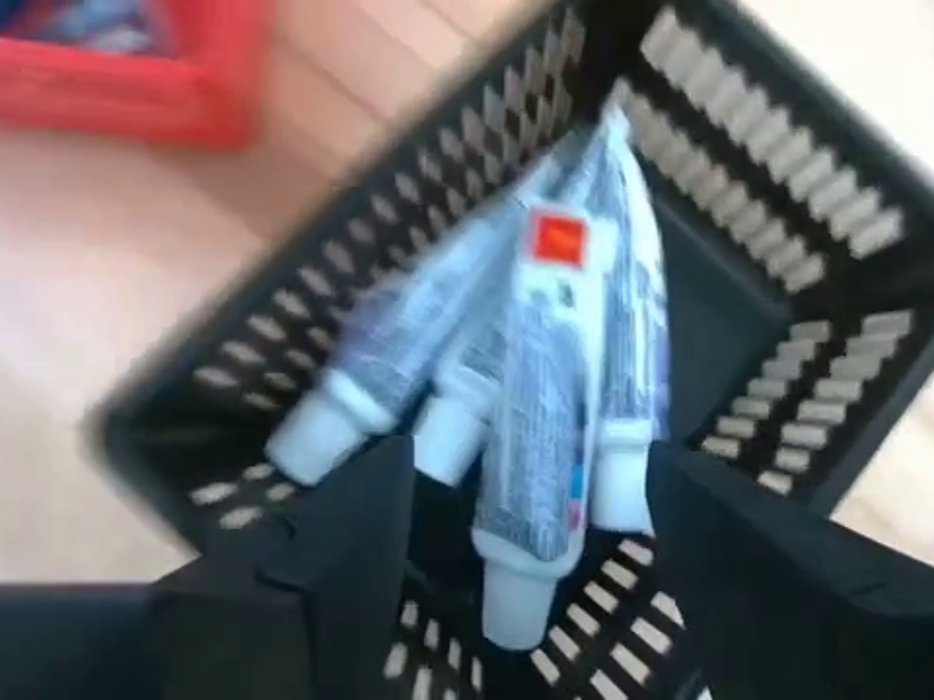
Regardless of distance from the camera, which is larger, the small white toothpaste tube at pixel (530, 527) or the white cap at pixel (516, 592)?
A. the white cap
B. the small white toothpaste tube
B. the small white toothpaste tube
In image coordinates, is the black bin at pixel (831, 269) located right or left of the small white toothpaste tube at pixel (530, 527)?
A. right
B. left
A. right
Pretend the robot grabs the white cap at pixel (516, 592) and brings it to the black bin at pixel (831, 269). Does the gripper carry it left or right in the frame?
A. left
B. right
B. right
